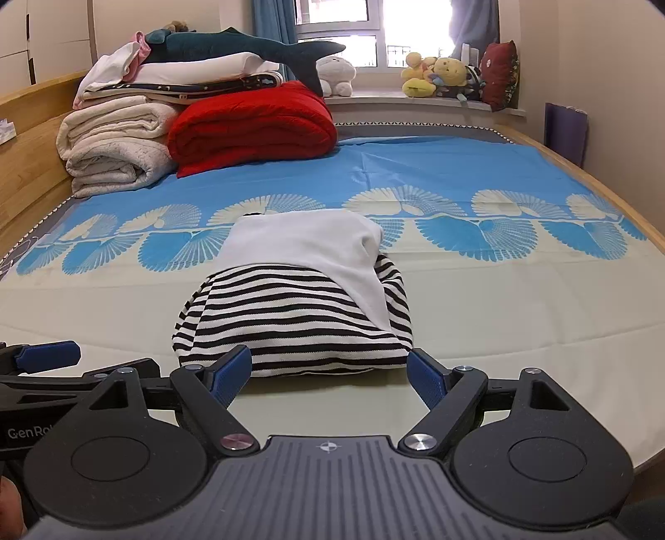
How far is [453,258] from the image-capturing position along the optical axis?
0.49m

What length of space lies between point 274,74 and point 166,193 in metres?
0.55

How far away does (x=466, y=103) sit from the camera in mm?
1210

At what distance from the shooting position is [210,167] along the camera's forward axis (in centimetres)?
96.1

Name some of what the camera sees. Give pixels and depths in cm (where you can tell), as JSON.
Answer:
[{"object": "white sill", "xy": [381, 94], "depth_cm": 130.1}, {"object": "bright window", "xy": [374, 29]}]

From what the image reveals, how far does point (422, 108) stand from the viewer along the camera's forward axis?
4.110ft

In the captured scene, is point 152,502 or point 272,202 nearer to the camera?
point 152,502

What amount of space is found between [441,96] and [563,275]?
4.048 feet

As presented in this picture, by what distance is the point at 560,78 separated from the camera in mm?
967

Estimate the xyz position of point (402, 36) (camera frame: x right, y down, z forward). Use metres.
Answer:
(0.524, -1.729, 1.674)

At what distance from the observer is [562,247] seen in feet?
1.60

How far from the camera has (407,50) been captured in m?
1.74

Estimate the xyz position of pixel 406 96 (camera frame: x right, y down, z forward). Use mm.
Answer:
(365, -865, 1257)

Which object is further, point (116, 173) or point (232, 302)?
point (116, 173)

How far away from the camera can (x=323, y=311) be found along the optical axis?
1.048ft

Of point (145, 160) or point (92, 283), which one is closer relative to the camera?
point (92, 283)

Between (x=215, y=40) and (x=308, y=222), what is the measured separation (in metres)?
1.03

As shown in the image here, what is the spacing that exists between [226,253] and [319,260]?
0.13m
